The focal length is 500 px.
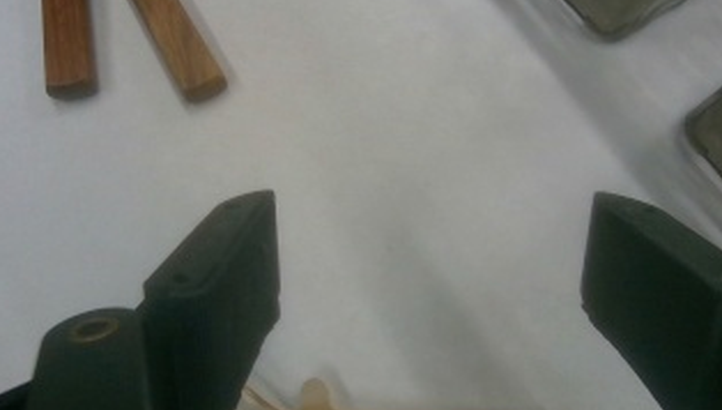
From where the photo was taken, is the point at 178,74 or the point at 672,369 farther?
the point at 178,74

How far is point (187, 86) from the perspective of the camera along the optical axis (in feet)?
0.573

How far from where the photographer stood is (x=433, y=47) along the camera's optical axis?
187 mm

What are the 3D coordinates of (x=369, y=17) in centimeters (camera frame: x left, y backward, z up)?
(-0.3, -19.2, 7.3)

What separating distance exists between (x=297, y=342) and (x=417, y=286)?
4.2 cm

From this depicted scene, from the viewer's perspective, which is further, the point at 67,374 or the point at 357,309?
the point at 357,309

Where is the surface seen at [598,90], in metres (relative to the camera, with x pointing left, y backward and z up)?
(-0.088, -0.180, 0.042)

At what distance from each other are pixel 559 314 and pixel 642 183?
5.6 centimetres

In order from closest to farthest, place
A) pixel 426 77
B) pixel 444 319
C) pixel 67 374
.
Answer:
1. pixel 67 374
2. pixel 444 319
3. pixel 426 77

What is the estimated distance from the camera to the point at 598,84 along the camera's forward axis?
180 millimetres

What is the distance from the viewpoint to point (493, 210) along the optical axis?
6.65 inches

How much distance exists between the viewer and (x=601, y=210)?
89 mm

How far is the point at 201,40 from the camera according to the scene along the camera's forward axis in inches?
7.14

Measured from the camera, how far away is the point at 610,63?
0.182 metres

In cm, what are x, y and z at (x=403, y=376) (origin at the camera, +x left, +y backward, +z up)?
(-1.3, -15.6, -5.3)

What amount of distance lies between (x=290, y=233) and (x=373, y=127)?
4.7cm

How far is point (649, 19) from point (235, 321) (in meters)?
0.185

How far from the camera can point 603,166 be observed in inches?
6.75

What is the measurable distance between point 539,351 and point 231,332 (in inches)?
4.49

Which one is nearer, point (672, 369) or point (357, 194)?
point (672, 369)

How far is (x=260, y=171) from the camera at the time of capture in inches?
6.92

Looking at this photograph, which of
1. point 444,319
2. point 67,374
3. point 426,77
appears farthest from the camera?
point 426,77

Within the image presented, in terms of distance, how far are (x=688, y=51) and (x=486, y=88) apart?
0.080 metres
